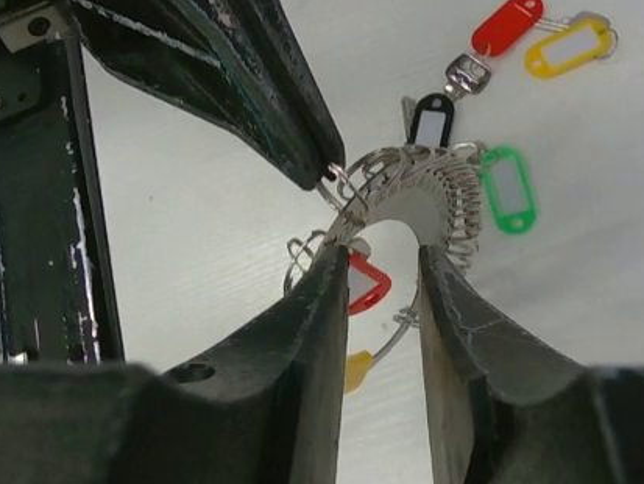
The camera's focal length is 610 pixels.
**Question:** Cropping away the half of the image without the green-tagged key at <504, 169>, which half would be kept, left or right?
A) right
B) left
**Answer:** A) right

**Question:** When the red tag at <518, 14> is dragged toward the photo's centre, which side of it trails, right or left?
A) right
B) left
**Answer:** A) right

